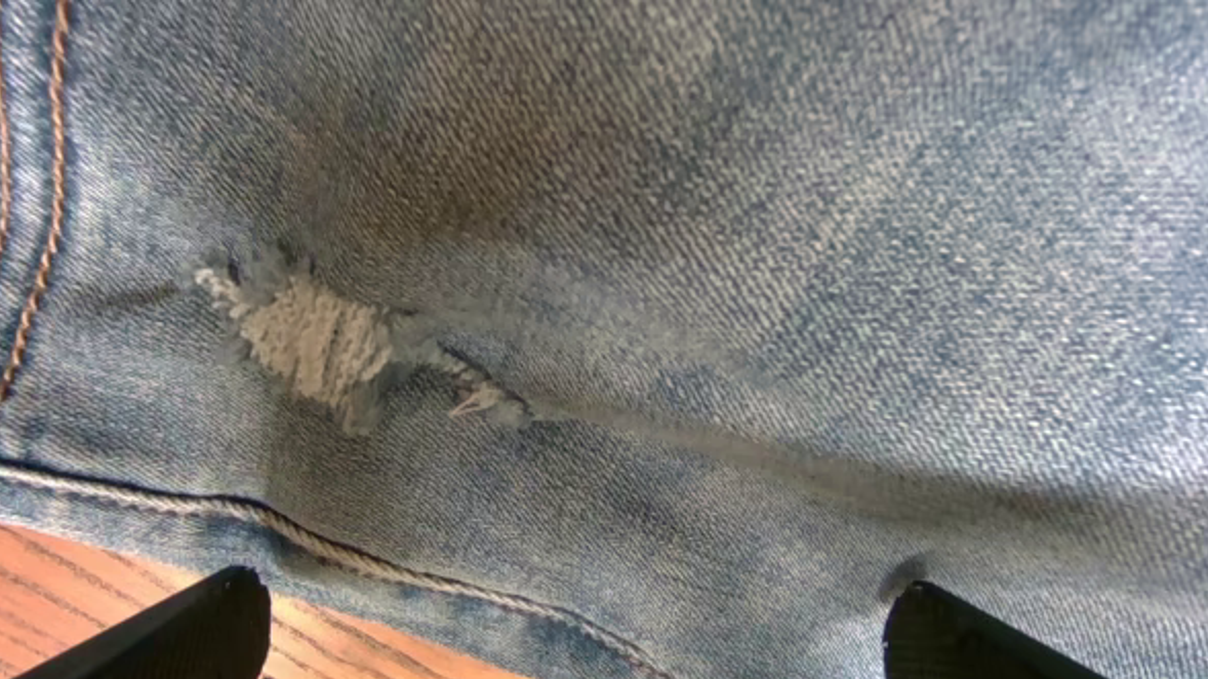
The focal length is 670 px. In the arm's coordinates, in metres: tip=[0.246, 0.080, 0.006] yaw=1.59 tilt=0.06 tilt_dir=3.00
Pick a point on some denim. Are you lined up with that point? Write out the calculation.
Denim: at (706, 267)
Spot straight below the gripper: (575, 558)
Offset right in the image ≈ 0.015 m
Offset up in the image ≈ 0.050 m
Image right, in the arm's axes = (cos(yaw), sin(yaw)) = (cos(1.59), sin(1.59)) = (-0.019, 1.000)
Image up, in the arm's axes = (-sin(yaw), cos(yaw)) = (-1.000, -0.019)
Move = offset right · image right + offset up · image up = 0.015 · (-0.019, 1.000) + 0.050 · (-1.000, -0.019) = (-0.050, 0.014) m
Target = tip + move = (0.246, 0.080) + (-0.050, 0.014) = (0.196, 0.094) m
Distance to move = √((-0.050)² + 0.014²) = 0.052 m
Lined up (within 0.02 m)? 0.052 ≥ 0.02, so no
